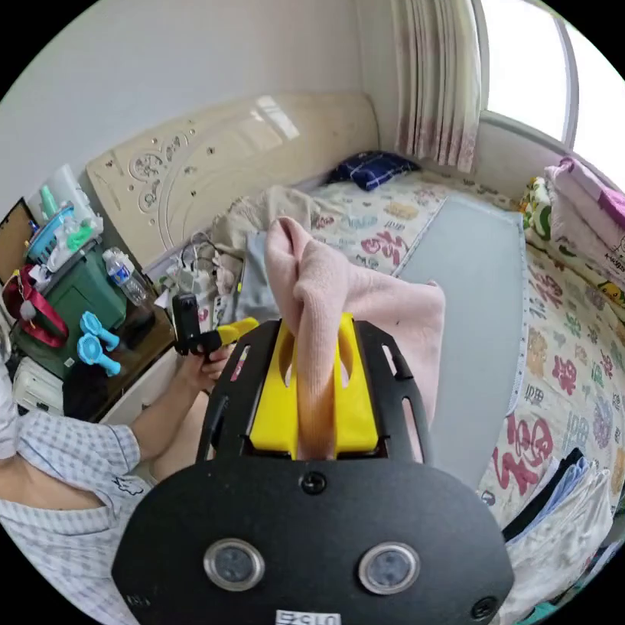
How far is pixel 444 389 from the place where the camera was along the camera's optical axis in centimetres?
45.2

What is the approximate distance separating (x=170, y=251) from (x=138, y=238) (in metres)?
0.181

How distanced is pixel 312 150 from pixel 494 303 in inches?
53.50

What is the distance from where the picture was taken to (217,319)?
0.689 meters

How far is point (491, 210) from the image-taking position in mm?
984

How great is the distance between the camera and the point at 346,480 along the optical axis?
0.044 metres

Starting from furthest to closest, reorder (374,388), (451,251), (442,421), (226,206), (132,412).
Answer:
(226,206), (451,251), (132,412), (442,421), (374,388)

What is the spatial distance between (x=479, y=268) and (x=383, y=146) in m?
1.566

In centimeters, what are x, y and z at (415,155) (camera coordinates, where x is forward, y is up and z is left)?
(138.5, 128.6, -83.4)

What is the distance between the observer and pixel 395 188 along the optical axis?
3.976 feet

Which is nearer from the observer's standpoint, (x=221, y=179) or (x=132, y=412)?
(x=132, y=412)

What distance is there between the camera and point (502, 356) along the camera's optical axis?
1.555 feet

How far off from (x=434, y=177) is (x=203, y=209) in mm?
1645

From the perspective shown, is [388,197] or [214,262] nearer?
[214,262]

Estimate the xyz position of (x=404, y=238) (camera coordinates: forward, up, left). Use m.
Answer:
(0.865, 0.325, -0.400)

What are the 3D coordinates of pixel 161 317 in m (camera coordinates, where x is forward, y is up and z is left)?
(0.705, -0.017, 0.574)

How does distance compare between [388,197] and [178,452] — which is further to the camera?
[388,197]

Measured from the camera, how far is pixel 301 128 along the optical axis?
1.074 metres

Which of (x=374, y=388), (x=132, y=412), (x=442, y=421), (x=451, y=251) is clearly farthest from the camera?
(x=451, y=251)

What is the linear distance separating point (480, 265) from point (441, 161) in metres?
1.143

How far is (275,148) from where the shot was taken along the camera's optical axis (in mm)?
1046

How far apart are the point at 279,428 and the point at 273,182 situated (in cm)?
137.3

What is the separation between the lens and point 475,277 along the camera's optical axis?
0.668 m
